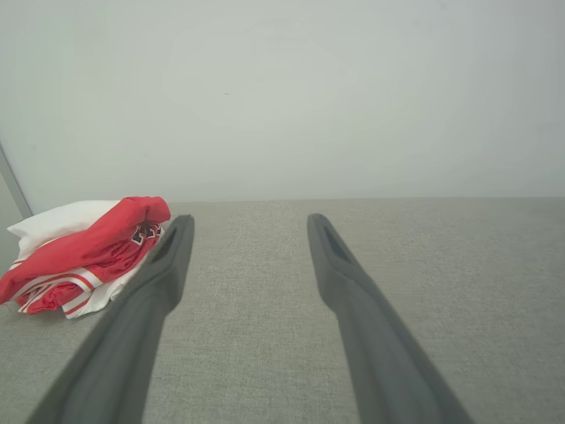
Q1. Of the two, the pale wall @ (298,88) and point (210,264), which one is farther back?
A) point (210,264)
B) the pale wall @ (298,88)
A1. B) the pale wall @ (298,88)

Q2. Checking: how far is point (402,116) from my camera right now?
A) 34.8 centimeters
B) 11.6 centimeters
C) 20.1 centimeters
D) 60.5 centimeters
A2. D) 60.5 centimeters

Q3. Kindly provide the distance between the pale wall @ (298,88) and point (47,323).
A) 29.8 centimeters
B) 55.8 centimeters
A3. B) 55.8 centimeters

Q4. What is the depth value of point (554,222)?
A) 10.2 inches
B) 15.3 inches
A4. B) 15.3 inches

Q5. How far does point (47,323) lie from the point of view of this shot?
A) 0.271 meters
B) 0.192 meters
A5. A) 0.271 meters

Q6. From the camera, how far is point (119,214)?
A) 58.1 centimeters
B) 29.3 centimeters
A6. B) 29.3 centimeters

